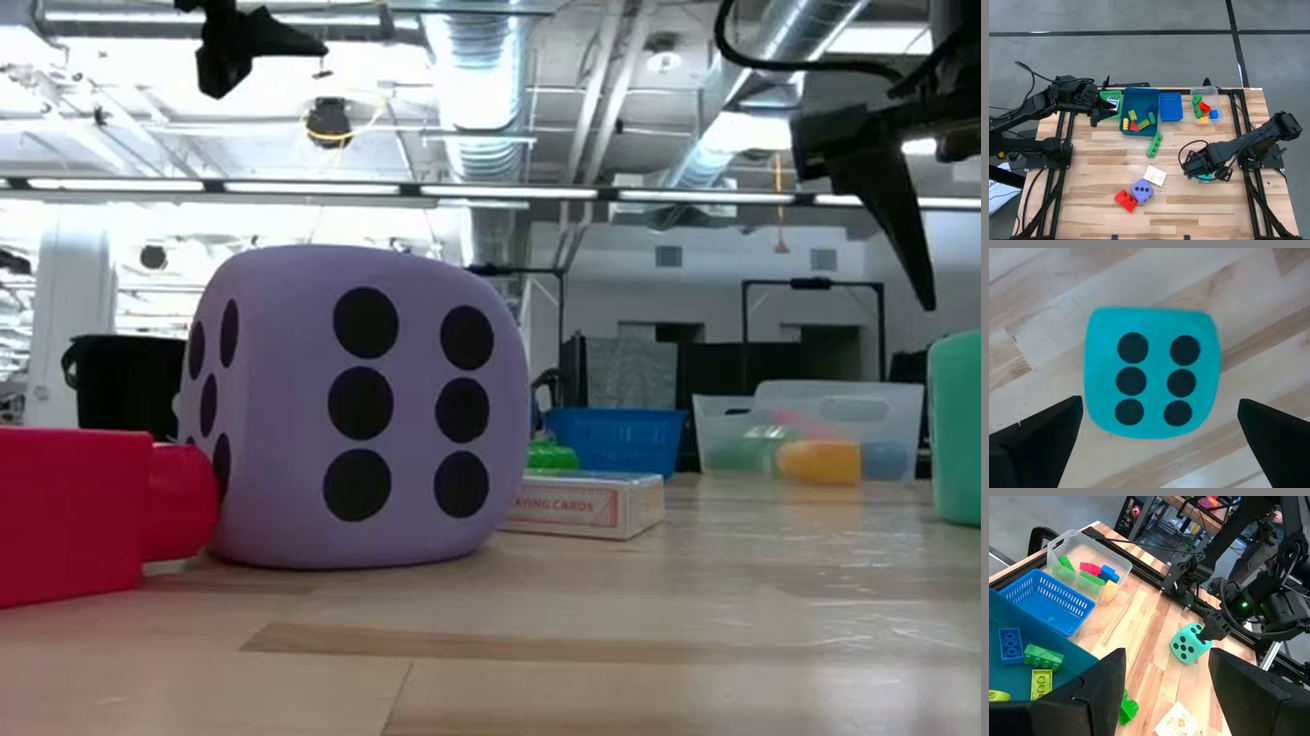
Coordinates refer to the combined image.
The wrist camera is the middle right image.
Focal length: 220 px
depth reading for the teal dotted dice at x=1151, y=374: 4.8 in
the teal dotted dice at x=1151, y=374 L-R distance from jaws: 0.2 in to the left
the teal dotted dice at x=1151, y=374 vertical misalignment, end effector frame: 0.4 in up
